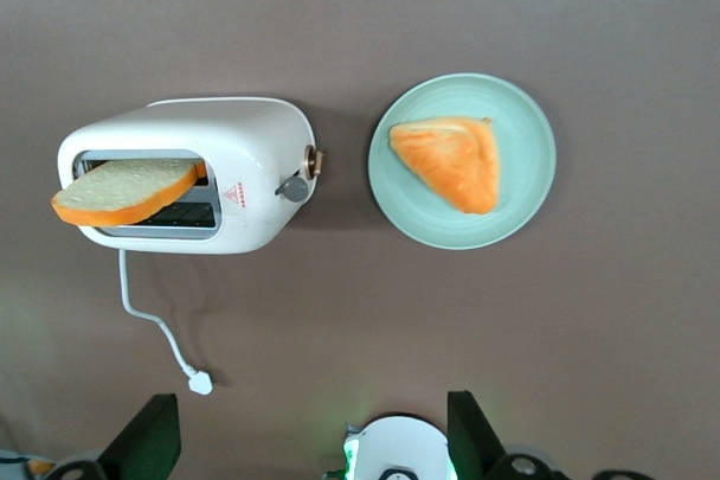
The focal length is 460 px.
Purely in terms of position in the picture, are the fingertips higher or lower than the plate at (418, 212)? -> In the picture, the fingertips appear lower than the plate at (418, 212).
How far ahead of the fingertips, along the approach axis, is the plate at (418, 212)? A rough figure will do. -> I'd say 0.40 meters.
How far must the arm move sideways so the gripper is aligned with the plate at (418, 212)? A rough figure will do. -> From here, 0.09 meters to the right.
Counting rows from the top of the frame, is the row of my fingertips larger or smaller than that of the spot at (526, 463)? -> The row number is smaller for the fingertips.
